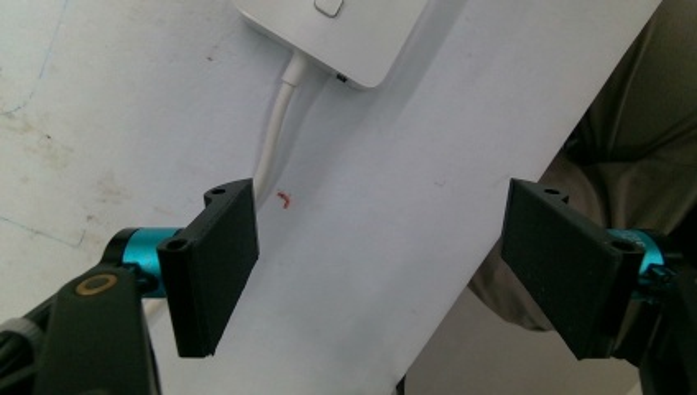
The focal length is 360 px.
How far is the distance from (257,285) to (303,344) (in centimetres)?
5.8

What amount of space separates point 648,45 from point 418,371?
1.038 m

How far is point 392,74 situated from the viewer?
0.216m

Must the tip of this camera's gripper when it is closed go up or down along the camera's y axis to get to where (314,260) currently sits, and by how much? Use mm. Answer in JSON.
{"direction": "down", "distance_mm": 35}

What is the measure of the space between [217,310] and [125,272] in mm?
21

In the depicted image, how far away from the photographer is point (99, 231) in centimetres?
22.3

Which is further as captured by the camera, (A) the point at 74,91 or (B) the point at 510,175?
(B) the point at 510,175

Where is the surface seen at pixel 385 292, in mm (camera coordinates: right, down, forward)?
(26, 67, 255)

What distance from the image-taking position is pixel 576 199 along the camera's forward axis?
0.417 meters

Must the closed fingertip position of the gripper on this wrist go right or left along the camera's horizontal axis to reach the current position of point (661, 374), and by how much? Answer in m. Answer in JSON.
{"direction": "right", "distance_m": 0.048}

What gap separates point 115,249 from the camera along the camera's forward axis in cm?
8.0

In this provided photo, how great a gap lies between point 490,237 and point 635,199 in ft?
0.907

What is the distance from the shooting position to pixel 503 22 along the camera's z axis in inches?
8.43

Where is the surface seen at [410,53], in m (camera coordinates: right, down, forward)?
(0.037, -0.086, 0.214)

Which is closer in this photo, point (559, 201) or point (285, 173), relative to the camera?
point (559, 201)

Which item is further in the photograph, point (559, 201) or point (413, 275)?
point (413, 275)

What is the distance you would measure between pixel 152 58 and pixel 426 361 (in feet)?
3.753

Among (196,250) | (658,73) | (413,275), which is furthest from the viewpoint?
(658,73)

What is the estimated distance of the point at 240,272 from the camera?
0.317ft

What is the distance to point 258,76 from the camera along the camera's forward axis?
0.208 metres

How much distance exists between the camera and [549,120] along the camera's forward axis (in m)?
0.233

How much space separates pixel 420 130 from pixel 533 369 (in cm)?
126.4

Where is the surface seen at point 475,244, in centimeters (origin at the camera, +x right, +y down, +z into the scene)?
(9.0, 3.3, 25.2)

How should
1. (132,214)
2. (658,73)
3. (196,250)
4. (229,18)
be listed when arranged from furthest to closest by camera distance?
(658,73), (132,214), (229,18), (196,250)

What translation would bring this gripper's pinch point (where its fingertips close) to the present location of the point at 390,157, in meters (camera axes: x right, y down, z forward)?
(0.017, -0.033, 0.116)

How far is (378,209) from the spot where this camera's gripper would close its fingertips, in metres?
0.124

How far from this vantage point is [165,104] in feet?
0.680
